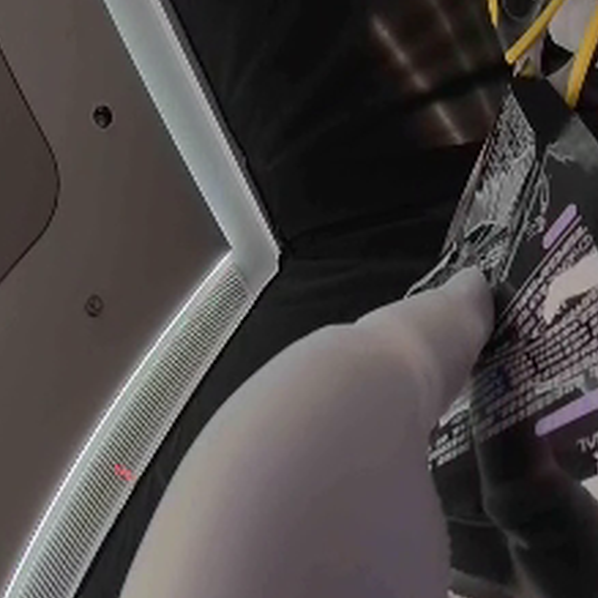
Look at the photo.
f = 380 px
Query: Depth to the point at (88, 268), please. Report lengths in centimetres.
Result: 114.5
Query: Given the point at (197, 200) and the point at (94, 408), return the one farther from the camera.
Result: point at (197, 200)
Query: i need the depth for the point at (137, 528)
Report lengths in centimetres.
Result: 102.7
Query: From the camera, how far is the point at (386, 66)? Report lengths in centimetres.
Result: 100.7
